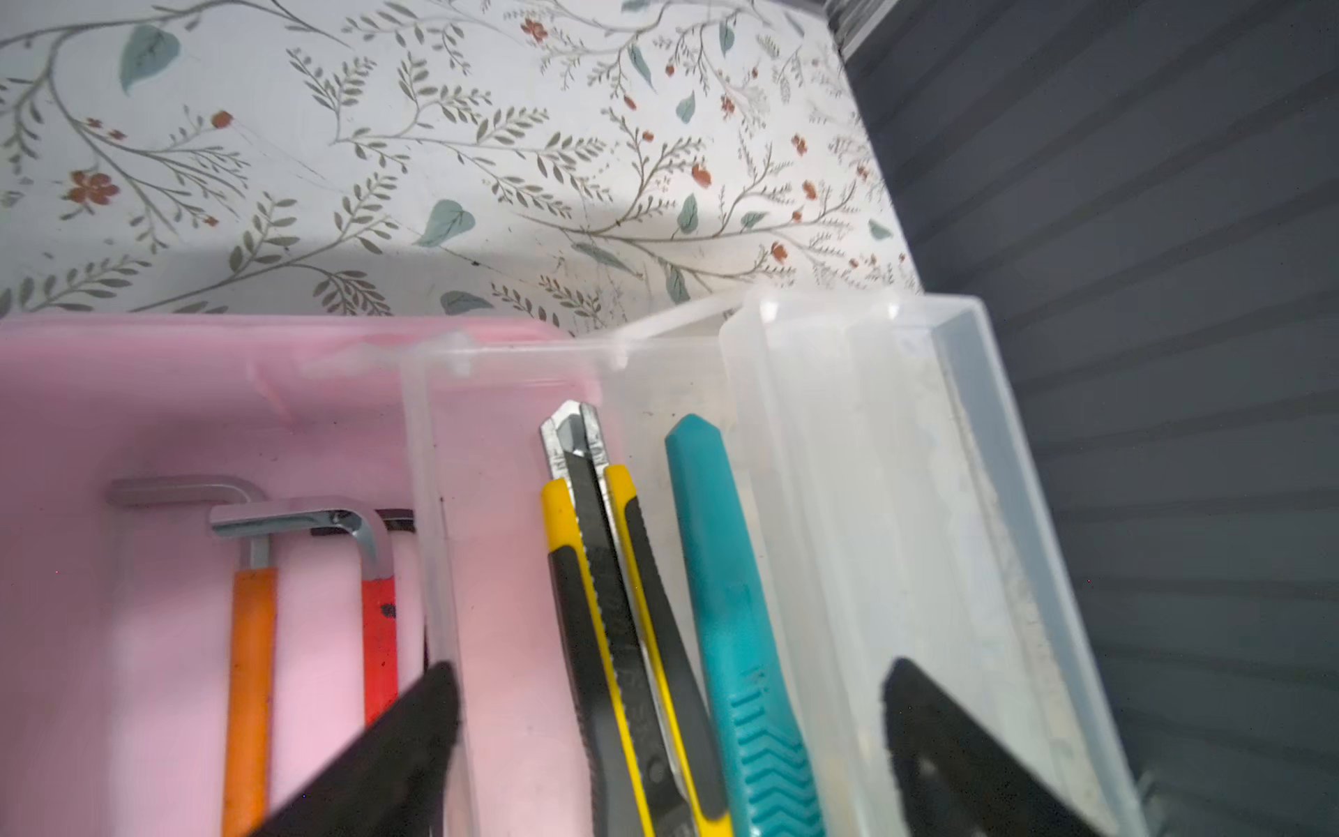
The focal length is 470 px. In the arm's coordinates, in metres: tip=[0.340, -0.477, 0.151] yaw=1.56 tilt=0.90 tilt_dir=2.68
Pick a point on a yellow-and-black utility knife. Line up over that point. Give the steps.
Yellow-and-black utility knife: pixel (657, 786)
Where the gripper would land: (590, 662)
Gap right in the image ≈ 0.020 m
Gap up in the image ≈ -0.031 m
Image right, in the arm's axes = (cos(yaw), sin(yaw)) = (cos(1.56), sin(1.56)) = (0.011, 1.000)
Image up, in the arm's axes = (-sin(yaw), cos(yaw)) = (-1.000, 0.011)
Move = gap right × image right + gap up × image up = 0.020 × (0.011, 1.000) + (-0.031) × (-1.000, 0.011) = (0.031, 0.020) m
Goal = tip + move = (0.340, -0.477) + (0.031, 0.020) = (0.371, -0.457) m
Length of the move = √(0.031² + 0.020²) = 0.037 m
Lined up before the move (within 0.02 m)? 0.037 ≥ 0.02, so no
